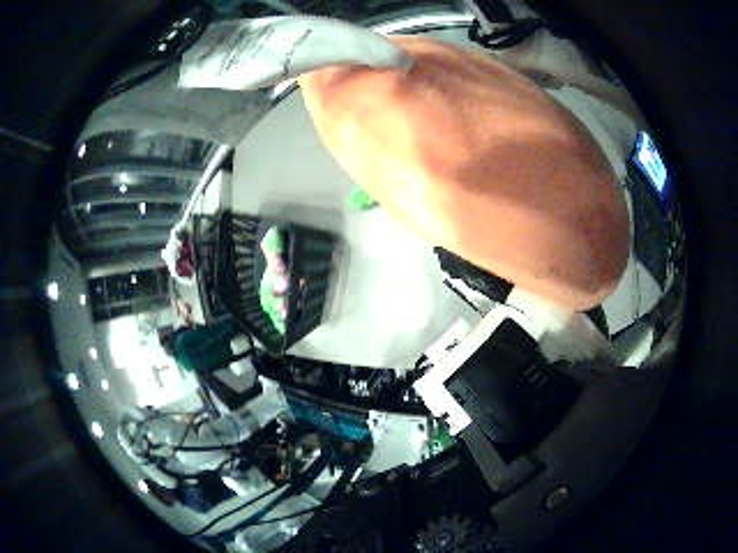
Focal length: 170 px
Input: Need the closer of the spot at pixel (x=264, y=282) and the spot at pixel (x=264, y=208) to the camera.
Output: Between the spot at pixel (x=264, y=282) and the spot at pixel (x=264, y=208), the lens is nearest to the spot at pixel (x=264, y=282).
Input: Need the closer of the spot at pixel (x=407, y=277) and the spot at pixel (x=303, y=344) to the camera.
Output: Between the spot at pixel (x=407, y=277) and the spot at pixel (x=303, y=344), the lens is nearest to the spot at pixel (x=407, y=277).
Input: Need the closer of the spot at pixel (x=291, y=206) and the spot at pixel (x=423, y=328) to the camera.
Output: Between the spot at pixel (x=291, y=206) and the spot at pixel (x=423, y=328), the lens is nearest to the spot at pixel (x=423, y=328).
